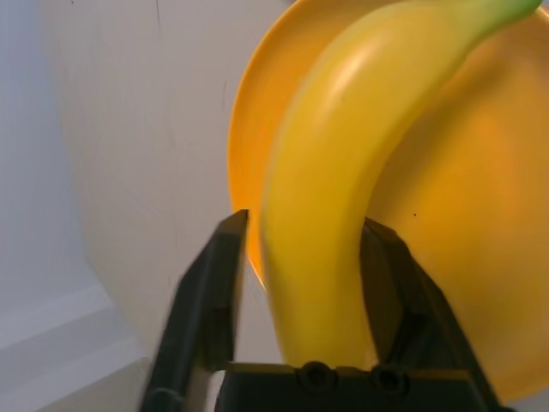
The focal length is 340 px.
> The point at x=41, y=327 vs the point at x=483, y=190: how much deeper into the scene is the first? Use a full sentence.
How much farther the point at x=41, y=327 is than the point at x=483, y=190 from the camera: 55.5 cm.
> Let me know the depth of the point at x=75, y=318. Use a full sentence.
Judging by eye, the point at x=75, y=318 is 70.4 cm from the camera.
> Which of the point at x=129, y=364 and the point at x=201, y=86 is at the greater distance from the camera? Use a full sentence.
Of the point at x=129, y=364 and the point at x=201, y=86, the more remote from the camera is the point at x=129, y=364.
> The point at x=201, y=86 and the point at x=129, y=364: distance? Use a full sentence.
distance from the point at x=201, y=86 to the point at x=129, y=364 is roughly 64.6 cm
> In this image, is the point at x=221, y=37 over 9 cm away from the camera? (yes/no)
Yes.
> how far the point at x=41, y=327 from the point at x=29, y=318
Use a full sentence.
The Euclidean distance from the point at x=41, y=327 to the point at x=29, y=318 measures 2.9 cm.
